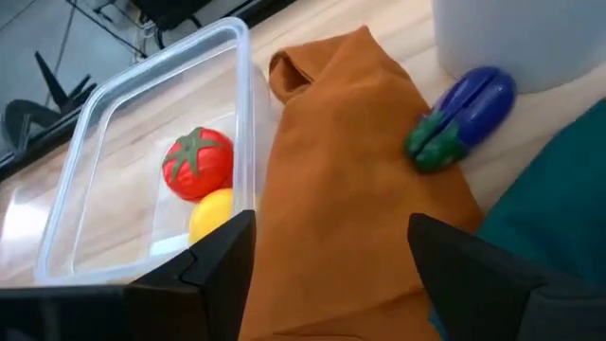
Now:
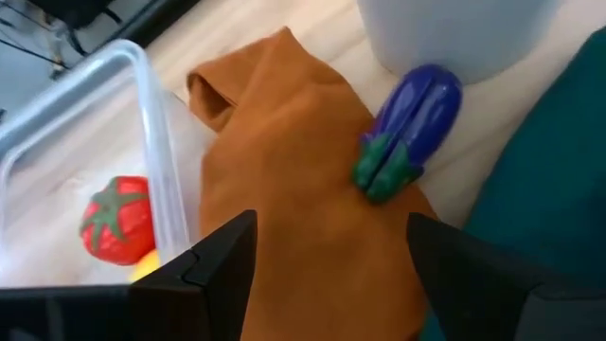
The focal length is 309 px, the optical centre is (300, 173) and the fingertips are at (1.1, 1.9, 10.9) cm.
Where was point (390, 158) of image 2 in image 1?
[442, 132]
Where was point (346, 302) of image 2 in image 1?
[382, 244]
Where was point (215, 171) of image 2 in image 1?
[292, 120]
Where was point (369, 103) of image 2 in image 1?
[427, 98]
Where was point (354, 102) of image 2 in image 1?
[415, 94]
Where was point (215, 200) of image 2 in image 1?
[287, 142]
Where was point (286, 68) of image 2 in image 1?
[361, 54]
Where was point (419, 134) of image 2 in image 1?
[471, 120]
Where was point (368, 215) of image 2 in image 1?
[414, 179]
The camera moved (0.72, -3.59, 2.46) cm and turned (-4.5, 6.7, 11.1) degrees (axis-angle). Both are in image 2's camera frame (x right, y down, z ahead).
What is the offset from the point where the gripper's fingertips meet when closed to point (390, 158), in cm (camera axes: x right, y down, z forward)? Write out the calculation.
Same point in image 1: (442, 132)
Lens distortion: small
Without the rotation = (442, 132) rotated by (4.5, -6.7, -11.1) degrees = (390, 87)
Parallax in y = 87 - 158 = -71 px
Pixels from centre = 87 - 173 = -86 px
Depth = (focal length * move down - pixels from centre * move ahead) / parallax = (309 * (-3.59) - (-86) * 2.46) / (-71) = (-1109.31 - (-211.56)) / (-71) = -897.75 / (-71) = 12.6 cm
Right of the camera = (x - centre x) * depth / focal length = (390 - 300) * 12.6 / 309 = 3.7 cm
Down from the camera = (y - centre y) * depth / focal length = (158 - 173) * 12.6 / 309 = -0.6 cm
Offset = (right, down, depth) - fingertips = (3.7, -0.6, 12.6) - (1.1, 1.9, 10.9) = (2.6, -2.5, 1.7) cm
If I closed now, would that point be between the fingertips? no
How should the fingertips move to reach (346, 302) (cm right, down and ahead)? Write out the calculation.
Same point in image 1: (382, 244)
Lens distortion: small
Without the rotation = (382, 244) rotated by (4.5, -6.7, -11.1) degrees = (353, 205)
Parallax in y = 205 - 302 = -97 px
Pixels from centre = 205 - 173 = 32 px
Depth = (focal length * move down - pixels from centre * move ahead) / parallax = (309 * (-3.59) - 32 * 2.46) / (-97) = (-1109.31 - 78.72) / (-97) = -1188.03 / (-97) = 12.2 cm
Right of the camera = (x - centre x) * depth / focal length = (346 - 300) * 12.2 / 309 = 1.8 cm
Down from the camera = (y - centre y) * depth / focal length = (302 - 173) * 12.2 / 309 = 5.1 cm
Offset = (right, down, depth) - fingertips = (1.8, 5.1, 12.2) - (1.1, 1.9, 10.9) = (0.7, 3.2, 1.3) cm
If I closed now, would that point be between the fingertips? no
